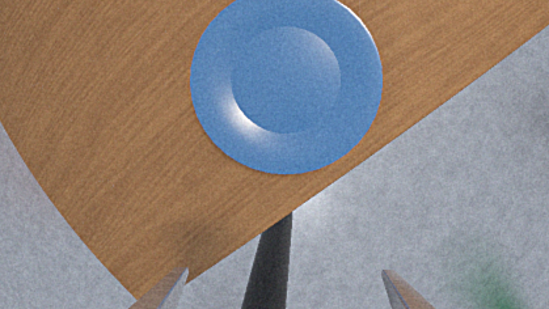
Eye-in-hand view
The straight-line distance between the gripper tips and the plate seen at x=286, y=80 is 304 mm.
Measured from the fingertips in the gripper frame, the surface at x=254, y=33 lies 43 mm left, 162 mm up and 293 mm forward.
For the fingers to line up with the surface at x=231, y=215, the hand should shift 86 mm left.
